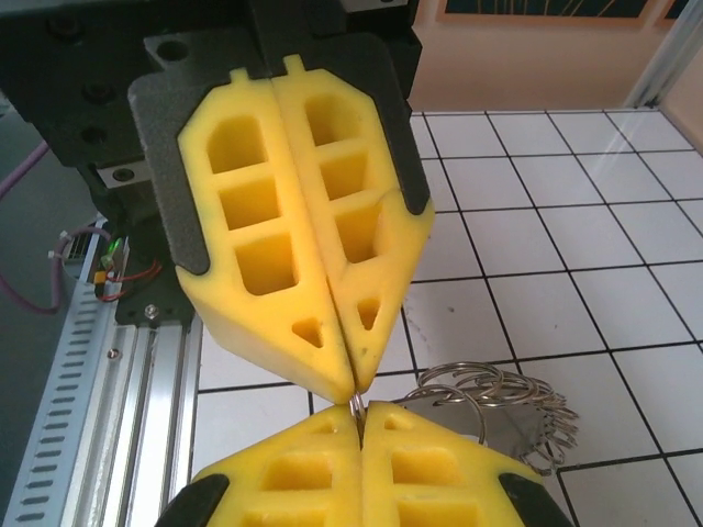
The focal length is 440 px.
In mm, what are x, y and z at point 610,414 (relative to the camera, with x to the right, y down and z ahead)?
(237, 134, 393)

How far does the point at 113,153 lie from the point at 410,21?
89 mm

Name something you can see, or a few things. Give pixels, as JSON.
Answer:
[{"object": "keyring", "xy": [461, 384]}]

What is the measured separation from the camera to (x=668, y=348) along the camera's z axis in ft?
1.437

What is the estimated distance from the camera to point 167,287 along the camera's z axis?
43.2cm

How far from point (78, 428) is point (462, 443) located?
0.389 m

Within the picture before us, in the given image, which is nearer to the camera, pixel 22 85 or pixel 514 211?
pixel 22 85

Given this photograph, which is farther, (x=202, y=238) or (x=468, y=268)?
(x=468, y=268)

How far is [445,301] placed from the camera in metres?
0.455

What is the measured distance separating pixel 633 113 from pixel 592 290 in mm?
401

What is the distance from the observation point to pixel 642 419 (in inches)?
15.41

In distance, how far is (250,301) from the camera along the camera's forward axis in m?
0.077

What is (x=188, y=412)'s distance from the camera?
37.0 centimetres

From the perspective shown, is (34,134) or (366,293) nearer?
(366,293)

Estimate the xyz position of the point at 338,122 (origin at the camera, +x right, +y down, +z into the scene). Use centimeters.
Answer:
(-0.3, -3.0, 9.1)

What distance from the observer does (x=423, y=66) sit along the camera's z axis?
2.214 feet

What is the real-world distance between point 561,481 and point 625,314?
0.203m

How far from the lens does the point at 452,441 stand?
0.072 m
